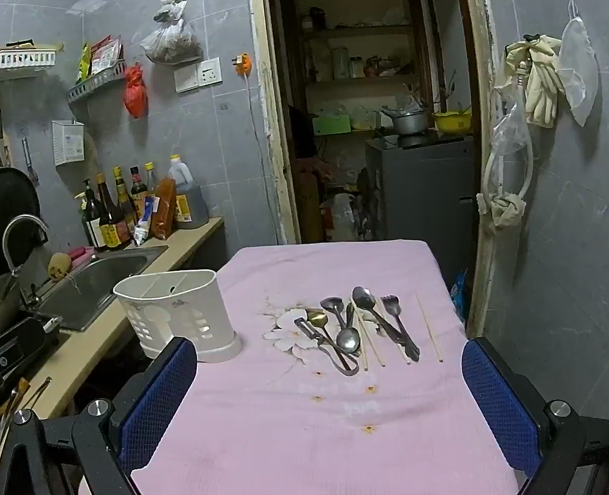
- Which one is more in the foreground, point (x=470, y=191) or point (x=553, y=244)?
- point (x=553, y=244)
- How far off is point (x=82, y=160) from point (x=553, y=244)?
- 1.65 m
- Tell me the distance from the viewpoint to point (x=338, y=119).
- 1.98 m
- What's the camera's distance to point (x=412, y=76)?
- 1.89 m
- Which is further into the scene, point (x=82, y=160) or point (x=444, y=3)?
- point (x=444, y=3)
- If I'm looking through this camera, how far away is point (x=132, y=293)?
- 0.47 m
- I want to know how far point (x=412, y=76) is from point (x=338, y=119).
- 0.65 m
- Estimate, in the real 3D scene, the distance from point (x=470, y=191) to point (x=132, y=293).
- 1.39 m
